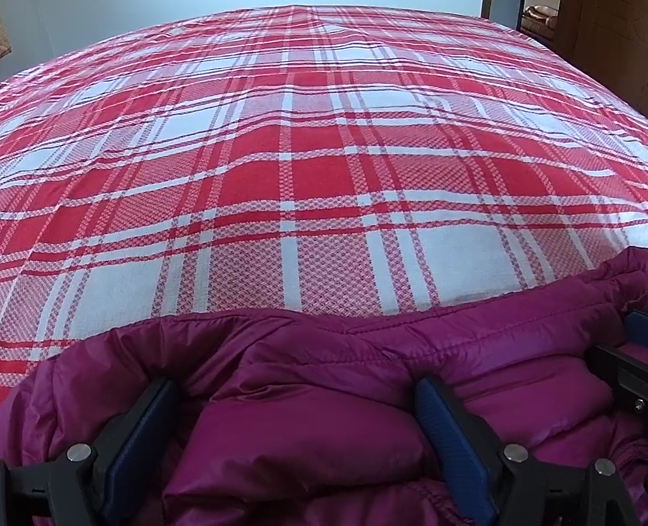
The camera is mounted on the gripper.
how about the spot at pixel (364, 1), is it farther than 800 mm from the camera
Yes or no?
yes
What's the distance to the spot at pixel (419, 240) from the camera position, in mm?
147 mm
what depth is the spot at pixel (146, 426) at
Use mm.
78 mm
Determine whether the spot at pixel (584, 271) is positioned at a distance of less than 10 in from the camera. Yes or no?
yes
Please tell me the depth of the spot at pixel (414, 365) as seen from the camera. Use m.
0.108 m
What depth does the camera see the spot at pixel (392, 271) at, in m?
0.135 m
